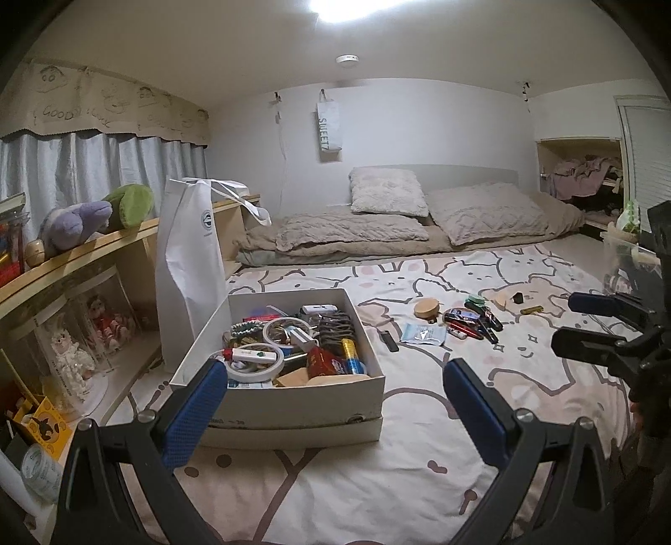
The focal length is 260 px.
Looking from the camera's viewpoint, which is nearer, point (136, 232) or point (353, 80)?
point (136, 232)

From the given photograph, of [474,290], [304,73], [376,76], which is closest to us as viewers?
[474,290]

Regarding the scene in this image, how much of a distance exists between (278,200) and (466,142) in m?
1.244

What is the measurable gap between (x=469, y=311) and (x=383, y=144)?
3.773 ft

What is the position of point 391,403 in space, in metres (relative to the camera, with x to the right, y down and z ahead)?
(0.094, 0.186, 0.374)

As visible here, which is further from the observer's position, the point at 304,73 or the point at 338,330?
the point at 304,73

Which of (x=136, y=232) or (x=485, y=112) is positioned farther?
(x=485, y=112)

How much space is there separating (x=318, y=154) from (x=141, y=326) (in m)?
1.258

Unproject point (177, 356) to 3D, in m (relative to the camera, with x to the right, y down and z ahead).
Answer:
(-0.306, 0.137, 0.427)

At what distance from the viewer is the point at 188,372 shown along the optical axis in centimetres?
30.4

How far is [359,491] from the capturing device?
0.230m

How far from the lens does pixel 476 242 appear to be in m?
1.069

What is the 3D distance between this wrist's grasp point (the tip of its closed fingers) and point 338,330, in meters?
0.317

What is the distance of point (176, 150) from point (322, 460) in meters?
1.391

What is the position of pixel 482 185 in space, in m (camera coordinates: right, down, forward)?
(0.886, -0.606, 1.253)

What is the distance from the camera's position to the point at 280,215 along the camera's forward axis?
1.488 m

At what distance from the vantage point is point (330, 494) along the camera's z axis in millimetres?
228

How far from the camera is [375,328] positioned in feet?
1.940

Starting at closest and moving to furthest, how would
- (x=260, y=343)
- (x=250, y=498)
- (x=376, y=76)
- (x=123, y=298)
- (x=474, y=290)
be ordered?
(x=250, y=498), (x=260, y=343), (x=123, y=298), (x=474, y=290), (x=376, y=76)

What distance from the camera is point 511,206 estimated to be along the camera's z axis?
1.083m

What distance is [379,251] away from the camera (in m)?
1.084

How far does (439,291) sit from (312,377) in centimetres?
53.4

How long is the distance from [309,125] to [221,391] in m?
1.530

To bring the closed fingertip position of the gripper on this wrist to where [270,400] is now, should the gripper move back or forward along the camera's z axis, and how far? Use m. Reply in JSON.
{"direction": "forward", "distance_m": 0.135}

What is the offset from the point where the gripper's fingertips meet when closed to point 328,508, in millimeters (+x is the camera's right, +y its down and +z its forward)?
(-4, 214, 79)

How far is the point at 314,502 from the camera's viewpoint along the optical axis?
21.8 centimetres

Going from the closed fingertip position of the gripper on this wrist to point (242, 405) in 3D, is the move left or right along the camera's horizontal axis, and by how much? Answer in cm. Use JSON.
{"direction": "left", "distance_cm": 10.5}
